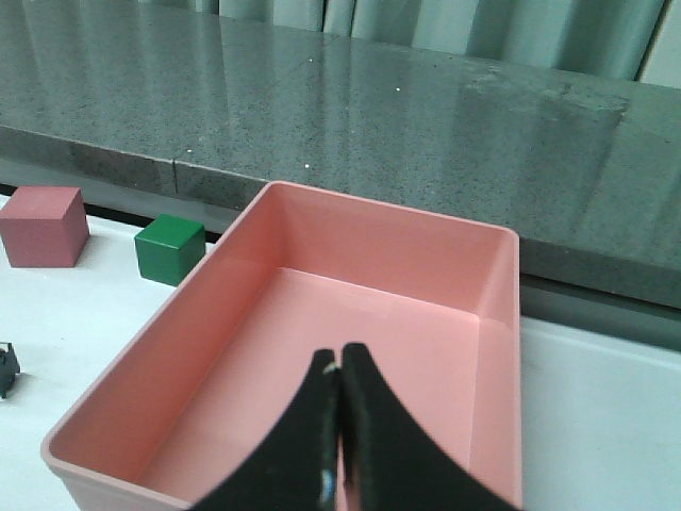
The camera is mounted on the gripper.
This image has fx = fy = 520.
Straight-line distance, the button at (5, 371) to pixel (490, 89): 736 mm.
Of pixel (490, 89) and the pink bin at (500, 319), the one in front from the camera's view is the pink bin at (500, 319).
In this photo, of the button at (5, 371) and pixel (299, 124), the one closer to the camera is the button at (5, 371).
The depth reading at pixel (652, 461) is 399 mm.
